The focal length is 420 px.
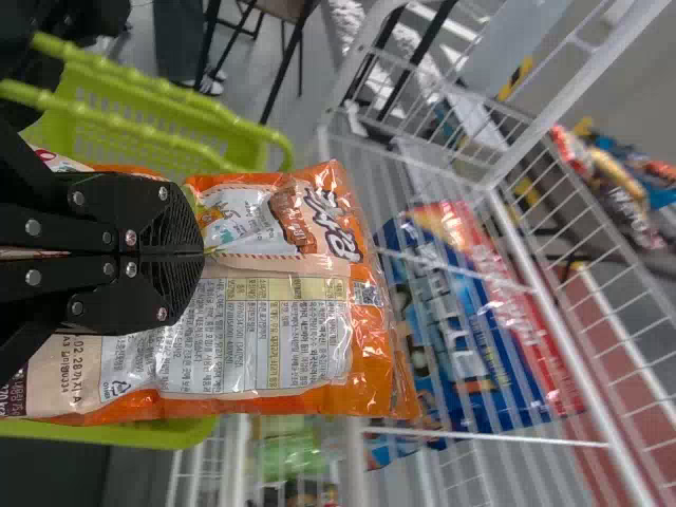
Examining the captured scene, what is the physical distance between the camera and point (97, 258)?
11.5 centimetres

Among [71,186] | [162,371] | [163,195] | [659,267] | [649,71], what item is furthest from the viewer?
[649,71]

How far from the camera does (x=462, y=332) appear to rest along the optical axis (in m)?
0.422

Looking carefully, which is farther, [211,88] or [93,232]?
[211,88]

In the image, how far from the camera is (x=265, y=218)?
211 millimetres

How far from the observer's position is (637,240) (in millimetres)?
1192

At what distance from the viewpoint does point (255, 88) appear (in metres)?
2.268

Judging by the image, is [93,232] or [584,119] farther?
[584,119]

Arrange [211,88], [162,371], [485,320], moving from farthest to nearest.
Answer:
[211,88], [485,320], [162,371]

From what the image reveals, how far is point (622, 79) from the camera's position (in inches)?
65.95

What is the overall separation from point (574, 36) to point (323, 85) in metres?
1.526

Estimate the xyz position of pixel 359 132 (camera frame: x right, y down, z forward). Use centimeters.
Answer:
(10.2, -71.7, 251.3)

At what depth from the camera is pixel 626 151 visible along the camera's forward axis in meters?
1.527

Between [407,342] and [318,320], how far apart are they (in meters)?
0.277

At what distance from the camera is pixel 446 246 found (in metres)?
0.479

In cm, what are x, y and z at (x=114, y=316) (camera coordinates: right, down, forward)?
(-6.6, 1.9, 11.9)

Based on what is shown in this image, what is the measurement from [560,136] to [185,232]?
1.450m

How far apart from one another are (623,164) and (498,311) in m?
1.322

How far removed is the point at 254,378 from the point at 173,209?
0.269ft

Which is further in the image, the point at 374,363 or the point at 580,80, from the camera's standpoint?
the point at 580,80

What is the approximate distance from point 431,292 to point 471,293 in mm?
42

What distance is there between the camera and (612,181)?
1.307 metres

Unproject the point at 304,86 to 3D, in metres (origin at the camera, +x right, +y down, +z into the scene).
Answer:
(-0.240, -1.042, 2.615)
